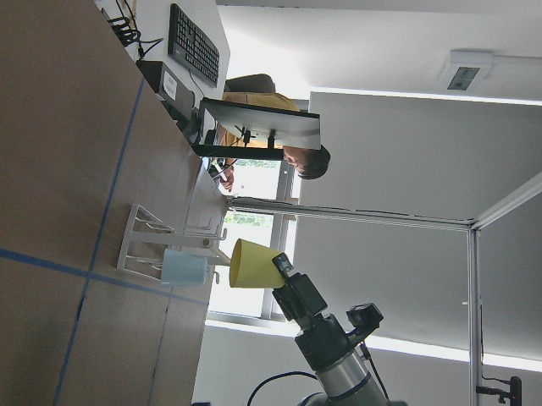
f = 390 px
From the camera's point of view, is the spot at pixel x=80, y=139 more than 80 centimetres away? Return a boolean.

False

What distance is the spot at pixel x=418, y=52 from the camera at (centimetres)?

Roughly 241.8 centimetres.

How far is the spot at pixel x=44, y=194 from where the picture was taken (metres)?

Roughly 0.545 metres.

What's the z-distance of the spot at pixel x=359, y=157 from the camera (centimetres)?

Roughly 276.7 centimetres.

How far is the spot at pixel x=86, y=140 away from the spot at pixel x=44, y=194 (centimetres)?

Roughly 12.3 centimetres.

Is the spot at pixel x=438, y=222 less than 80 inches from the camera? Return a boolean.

True

